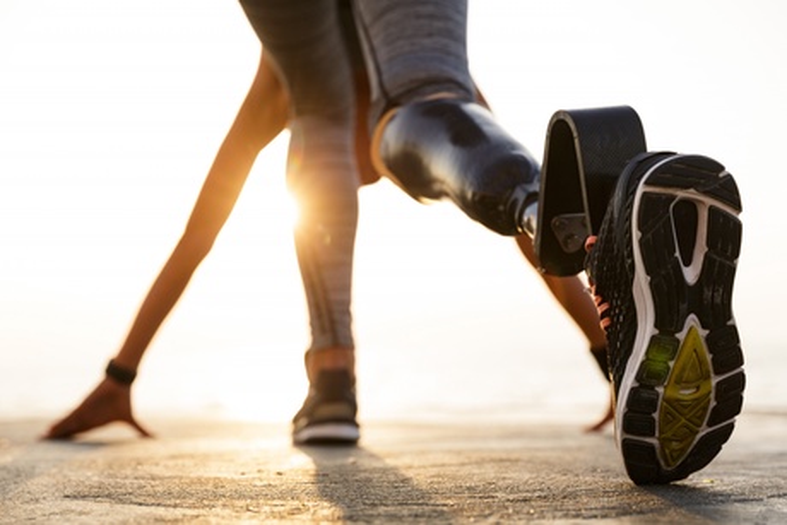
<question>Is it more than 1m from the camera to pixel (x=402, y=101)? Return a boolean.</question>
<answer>true</answer>
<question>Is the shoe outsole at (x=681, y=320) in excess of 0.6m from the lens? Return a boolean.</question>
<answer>true</answer>
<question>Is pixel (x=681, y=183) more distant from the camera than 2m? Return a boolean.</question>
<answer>false</answer>
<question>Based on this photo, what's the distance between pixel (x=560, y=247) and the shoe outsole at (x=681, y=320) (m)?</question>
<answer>0.15m</answer>
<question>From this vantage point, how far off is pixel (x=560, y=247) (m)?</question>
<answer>1.34m</answer>
